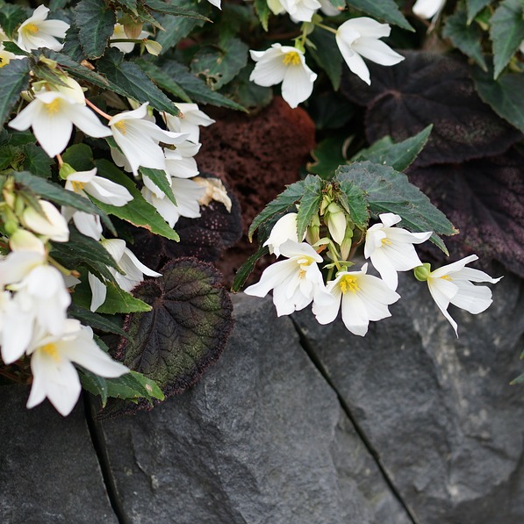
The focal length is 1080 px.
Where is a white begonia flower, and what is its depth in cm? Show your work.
Pixel: (57, 120)
Edge pixels: (8, 123), (112, 132)
Span in pixels = sqrt((112 - 8)^2 + (132 - 123)^2) = 104 px
Real span ≈ 5.9 cm
Depth = focal length * real span / span in pixels = 1080 * 5.9 / 104 = 61.3 cm
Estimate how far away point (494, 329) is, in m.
0.834
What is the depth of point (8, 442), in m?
0.703
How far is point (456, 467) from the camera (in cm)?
84.5
